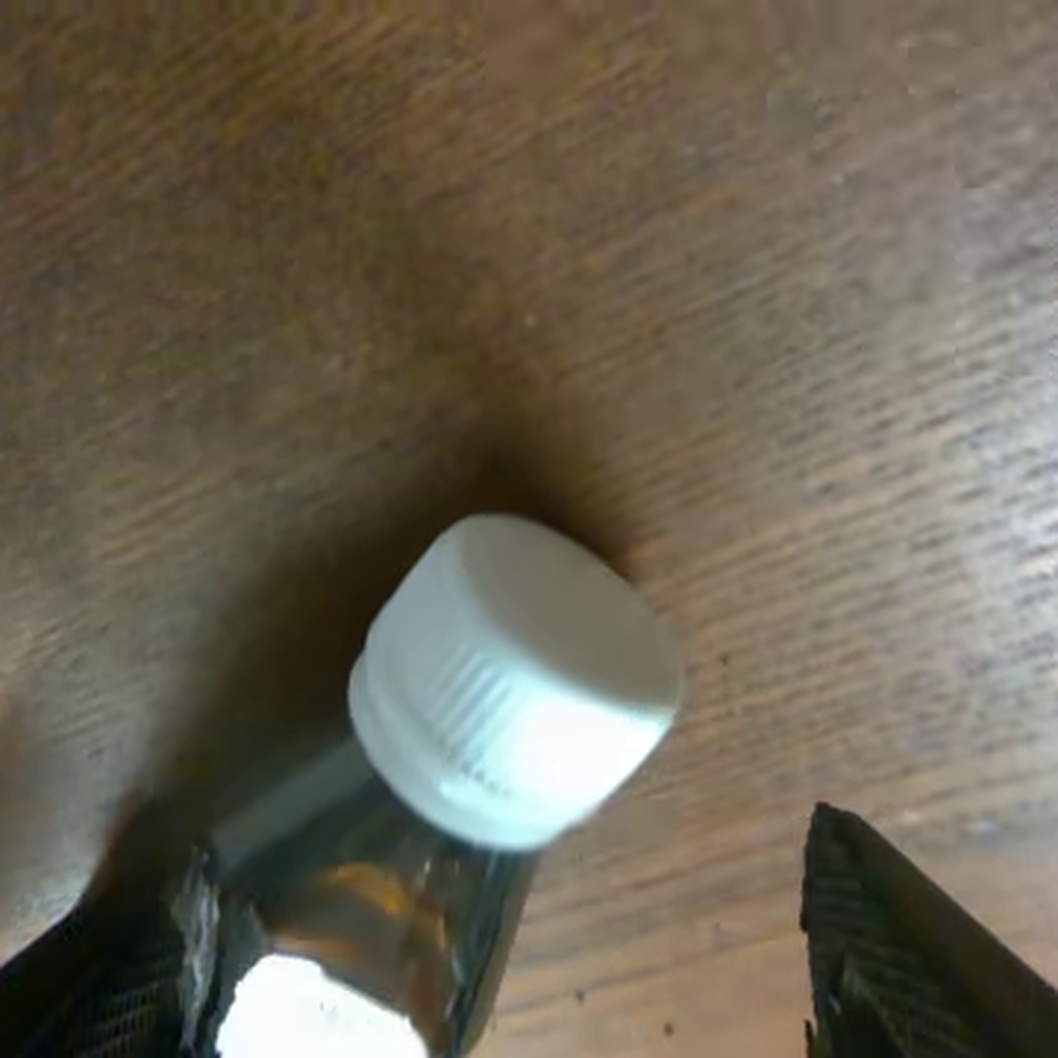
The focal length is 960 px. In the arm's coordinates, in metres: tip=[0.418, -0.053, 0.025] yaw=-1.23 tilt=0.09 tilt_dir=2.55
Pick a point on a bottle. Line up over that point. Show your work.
Bottle: at (512, 683)
Spot straight below the gripper: (477, 850)
Offset right in the picture ~ 0.003 m
Offset up in the picture ~ 0.019 m
Picture right, in the arm's axes = (cos(yaw), sin(yaw)) = (cos(-1.23), sin(-1.23)) = (0.334, -0.942)
Picture up, in the arm's axes = (-sin(yaw), cos(yaw)) = (0.942, 0.334)
Move = offset right * picture right + offset up * picture up = 0.003 * (0.334, -0.942) + 0.019 * (0.942, 0.334) = (0.019, 0.004) m
Goal = tip + move = (0.418, -0.053) + (0.019, 0.004) = (0.437, -0.049) m
Length of the move = sqrt(0.019**2 + 0.004**2) = 0.019 m
Lined up before moving (within 0.02 m)? 0.019 < 0.02, so yes
